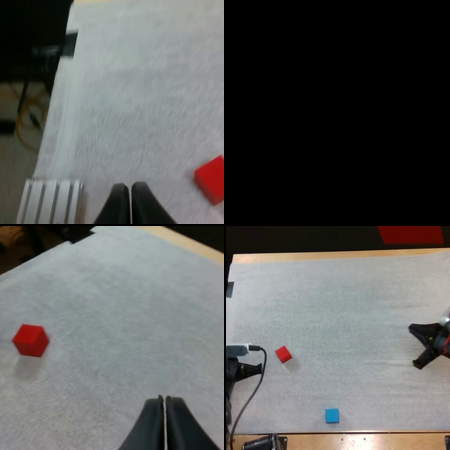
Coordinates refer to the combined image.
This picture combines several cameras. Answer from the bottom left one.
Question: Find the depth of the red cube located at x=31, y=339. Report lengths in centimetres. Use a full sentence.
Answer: The red cube located at x=31, y=339 appears at a camera distance of 53.3 centimetres.

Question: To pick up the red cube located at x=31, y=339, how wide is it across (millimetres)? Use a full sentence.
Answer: Measured across, the red cube located at x=31, y=339 comes to 59 millimetres.

